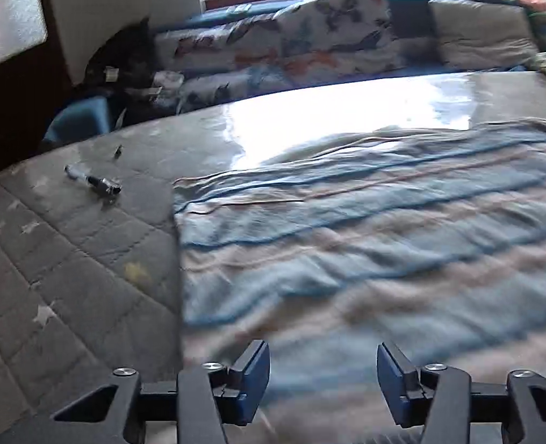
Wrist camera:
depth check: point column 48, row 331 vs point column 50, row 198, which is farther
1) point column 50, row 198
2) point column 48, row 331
1) point column 50, row 198
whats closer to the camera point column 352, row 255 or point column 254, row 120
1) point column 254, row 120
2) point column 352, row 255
2) point column 352, row 255
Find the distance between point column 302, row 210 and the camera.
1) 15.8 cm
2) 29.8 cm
2) 29.8 cm
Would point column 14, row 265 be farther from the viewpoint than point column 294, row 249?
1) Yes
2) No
1) Yes
